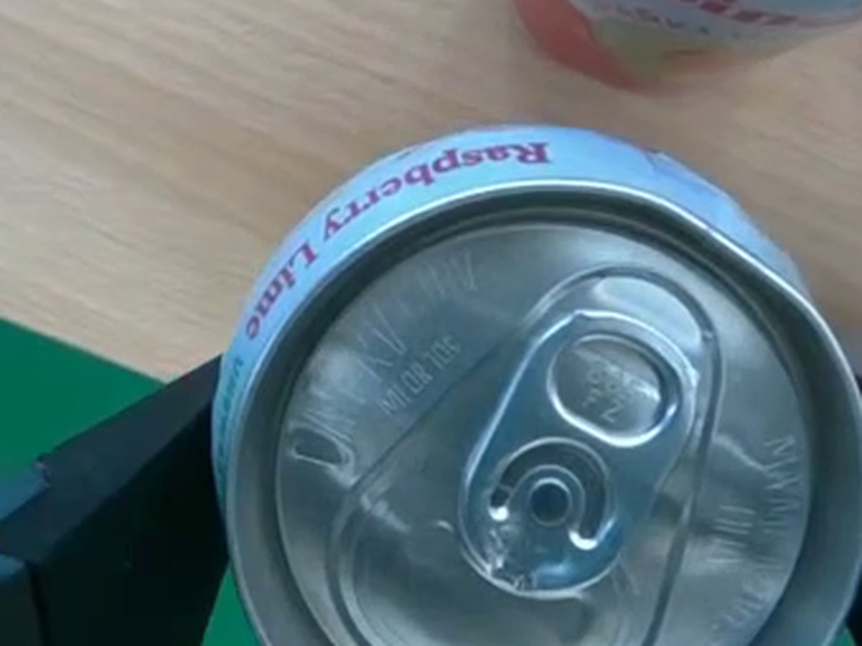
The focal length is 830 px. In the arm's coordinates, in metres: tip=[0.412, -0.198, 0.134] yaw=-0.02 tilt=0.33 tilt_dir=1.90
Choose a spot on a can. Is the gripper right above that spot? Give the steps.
Can: pixel (540, 448)
Where the gripper would land: (538, 403)
Gap right in the picture ≈ 0.001 m
Gap up in the picture ≈ 0.004 m
Picture right, in the arm's axes = (cos(yaw), sin(yaw)) = (cos(-0.02), sin(-0.02)) = (1.000, -0.020)
Picture up, in the arm's axes = (-sin(yaw), cos(yaw)) = (0.020, 1.000)
Move = gap right * picture right + gap up * picture up = 0.001 * (1.000, -0.020) + 0.004 * (0.020, 1.000) = (0.001, 0.004) m
Goal = tip + move = (0.412, -0.198) + (0.001, 0.004) = (0.413, -0.194) m
Distance to move = sqrt(0.001^2 + 0.004^2) = 0.004 m
Lined up (within 0.02 m)? 0.004 < 0.02, so yes
